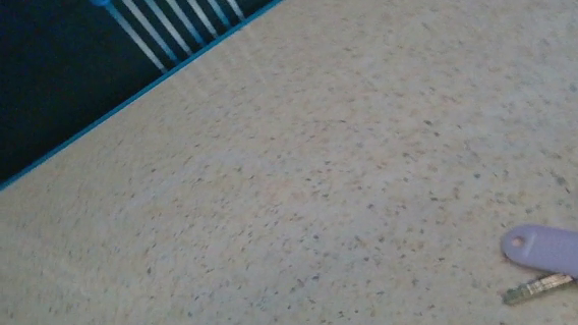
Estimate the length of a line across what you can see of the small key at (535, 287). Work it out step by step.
Actual size ≈ 2.9 cm
Edge pixels: (502, 300), (568, 275)
Size in pixels = √((568 − 502)² + (300 − 275)²) = 71 px
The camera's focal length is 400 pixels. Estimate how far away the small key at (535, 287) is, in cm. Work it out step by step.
Depth = focal length × actual size ÷ size in pixels = 400 × 2.9 ÷ 71 = 16.3 cm
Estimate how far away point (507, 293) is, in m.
0.173
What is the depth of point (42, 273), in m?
0.325
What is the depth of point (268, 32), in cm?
39.5
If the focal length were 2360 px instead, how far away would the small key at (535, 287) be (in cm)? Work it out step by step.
Depth = focal length × actual size ÷ size in pixels = 2360 × 2.9 ÷ 71 = 96.4 cm
